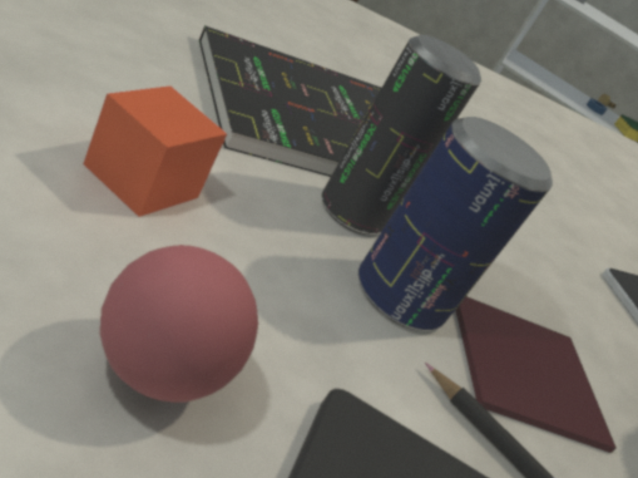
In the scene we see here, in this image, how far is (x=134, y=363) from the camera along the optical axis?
279mm

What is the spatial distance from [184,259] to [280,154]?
243 millimetres

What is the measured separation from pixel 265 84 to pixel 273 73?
0.031 metres

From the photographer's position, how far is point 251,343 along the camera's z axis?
11.75 inches

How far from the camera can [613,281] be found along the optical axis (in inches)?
24.41

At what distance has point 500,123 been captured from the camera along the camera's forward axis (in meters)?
0.839

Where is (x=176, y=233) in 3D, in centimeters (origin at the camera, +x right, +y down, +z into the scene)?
(-8.2, -0.3, 40.7)

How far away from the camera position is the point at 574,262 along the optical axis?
629 mm

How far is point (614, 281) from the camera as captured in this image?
619 mm

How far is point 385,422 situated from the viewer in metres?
0.349

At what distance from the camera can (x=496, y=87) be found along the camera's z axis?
954 mm

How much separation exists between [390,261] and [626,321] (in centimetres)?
27.3

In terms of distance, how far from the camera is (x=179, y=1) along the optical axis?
0.674 metres

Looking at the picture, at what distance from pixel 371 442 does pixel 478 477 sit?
59mm

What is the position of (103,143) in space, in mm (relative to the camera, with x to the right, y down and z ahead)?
(-122, -54, 402)

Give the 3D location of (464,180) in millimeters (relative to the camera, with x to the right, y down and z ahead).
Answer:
(78, -32, 381)
